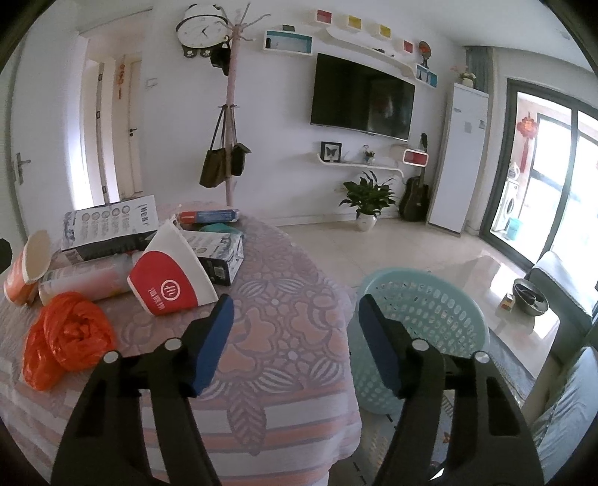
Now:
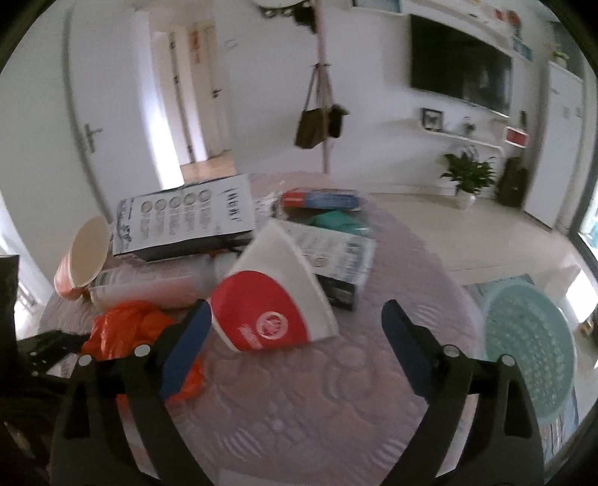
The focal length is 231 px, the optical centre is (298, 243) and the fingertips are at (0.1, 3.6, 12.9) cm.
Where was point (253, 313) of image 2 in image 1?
[158, 280]
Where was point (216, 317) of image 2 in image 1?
[133, 284]
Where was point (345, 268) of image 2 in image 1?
[218, 251]
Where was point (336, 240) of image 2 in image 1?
[214, 237]
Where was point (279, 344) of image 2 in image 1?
[176, 306]
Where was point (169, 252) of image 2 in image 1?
[100, 252]
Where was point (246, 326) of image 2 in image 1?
[154, 290]
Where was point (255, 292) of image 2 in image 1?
[158, 266]
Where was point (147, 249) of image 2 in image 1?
[86, 245]
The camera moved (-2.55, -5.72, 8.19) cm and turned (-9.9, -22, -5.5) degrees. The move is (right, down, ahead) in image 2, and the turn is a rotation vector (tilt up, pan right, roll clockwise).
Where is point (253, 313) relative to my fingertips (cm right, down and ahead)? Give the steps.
In image 1: (158, 280)
Lens distortion: large, but it mostly cancels out here
With the camera's turn undone = (158, 280) rotated by (9.9, 22, 5.5) degrees = (261, 229)
Disparity in y = 229 − 313 = -84 px
Pixels from centre = 229 − 243 = -14 px
Depth = (focal length × move down − pixels from centre × move ahead) ÷ disparity = (231 × (-5.72) − (-14) × 8.19) ÷ (-84) = (-1321.32 − (-114.66)) ÷ (-84) = -1206.66 ÷ (-84) = 14.4 cm
Right of the camera ≈ -2.9 cm
Down from the camera ≈ 4.5 cm
Offset = (right, down, depth) − fingertips = (-2.9, 4.5, 14.4) − (0.1, 3.6, 12.9) = (-3.0, 0.9, 1.5) cm
Is that point where the fingertips would close? maybe
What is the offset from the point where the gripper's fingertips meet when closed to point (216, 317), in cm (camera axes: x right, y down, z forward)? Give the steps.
In image 1: (133, 284)
Lens distortion: large, but it mostly cancels out here
With the camera's turn undone = (133, 284) rotated by (9.9, 22, 5.5) degrees = (243, 231)
Disparity in y = 231 − 317 = -86 px
Pixels from centre = 231 − 243 = -12 px
Depth = (focal length × move down − pixels from centre × move ahead) ÷ disparity = (231 × (-5.72) − (-12) × 8.19) ÷ (-86) = (-1321.32 − (-98.28)) ÷ (-86) = -1223.04 ÷ (-86) = 14.2 cm
Right of the camera ≈ -5.5 cm
Down from the camera ≈ 5.0 cm
Offset = (right, down, depth) − fingertips = (-5.5, 5.0, 14.2) − (0.1, 3.6, 12.9) = (-5.6, 1.4, 1.3) cm
Is that point where the fingertips would close? no
